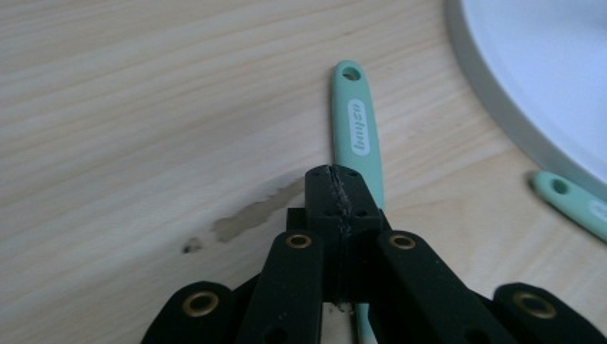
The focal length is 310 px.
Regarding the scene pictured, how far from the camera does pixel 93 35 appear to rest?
131 mm

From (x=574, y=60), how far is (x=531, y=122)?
0.053 metres

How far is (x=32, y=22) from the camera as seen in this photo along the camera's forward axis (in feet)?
0.426

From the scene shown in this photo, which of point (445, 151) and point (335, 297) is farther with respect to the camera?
point (445, 151)

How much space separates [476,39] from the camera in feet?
0.473

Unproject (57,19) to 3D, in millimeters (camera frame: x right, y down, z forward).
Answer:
(-105, -65, 132)

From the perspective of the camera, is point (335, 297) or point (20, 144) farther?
point (20, 144)

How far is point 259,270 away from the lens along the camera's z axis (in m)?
0.105

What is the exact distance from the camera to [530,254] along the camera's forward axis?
0.120 m

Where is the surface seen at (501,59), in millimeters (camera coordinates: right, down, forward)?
(92, -52, 143)

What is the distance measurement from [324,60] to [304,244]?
0.322 ft

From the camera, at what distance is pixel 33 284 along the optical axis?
0.095 metres

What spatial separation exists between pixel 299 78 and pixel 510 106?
9.2 cm

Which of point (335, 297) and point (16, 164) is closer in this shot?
point (335, 297)

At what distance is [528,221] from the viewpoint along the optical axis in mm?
125

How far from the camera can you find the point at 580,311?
114 mm

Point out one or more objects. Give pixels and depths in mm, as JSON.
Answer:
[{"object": "spatula handle", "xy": [355, 129], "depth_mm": 124}]

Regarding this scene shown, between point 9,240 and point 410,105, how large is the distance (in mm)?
155
